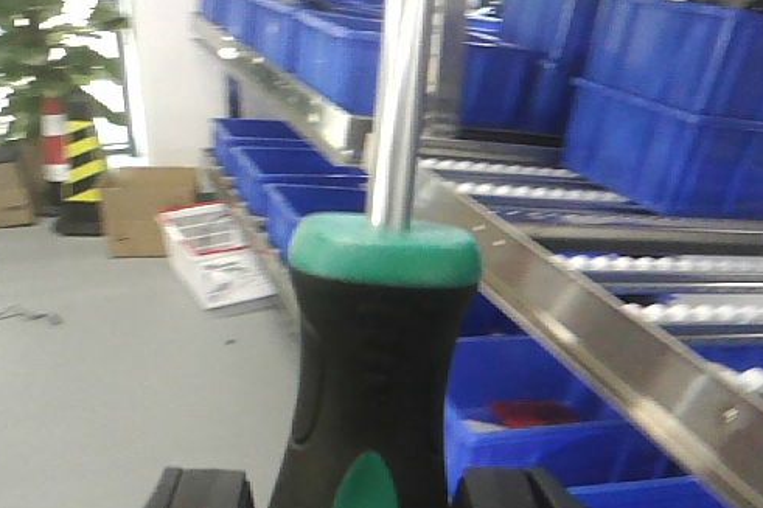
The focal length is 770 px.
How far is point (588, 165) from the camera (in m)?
1.387
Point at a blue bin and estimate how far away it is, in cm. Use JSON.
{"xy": [720, 61], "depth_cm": 112.4}
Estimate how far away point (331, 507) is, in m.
0.105
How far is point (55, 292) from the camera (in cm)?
279.8
